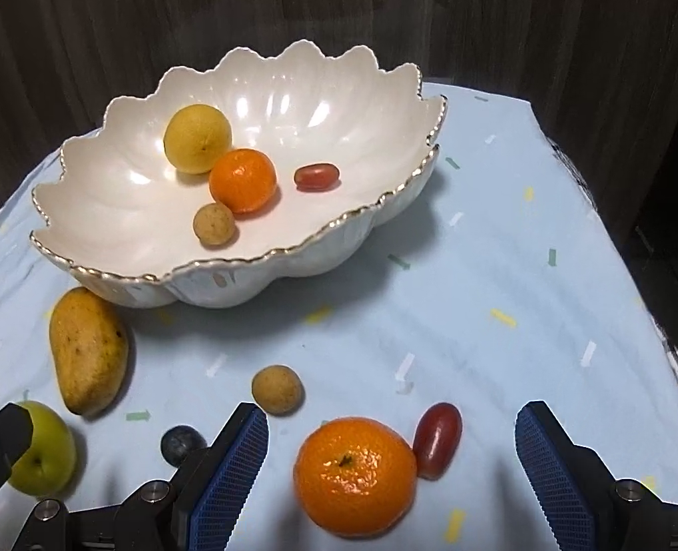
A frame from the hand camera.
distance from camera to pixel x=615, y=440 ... 144 millimeters
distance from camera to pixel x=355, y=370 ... 191 millimeters
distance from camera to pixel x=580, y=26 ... 431 millimeters
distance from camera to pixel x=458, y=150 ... 305 millimeters
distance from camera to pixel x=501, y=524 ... 133 millimeters
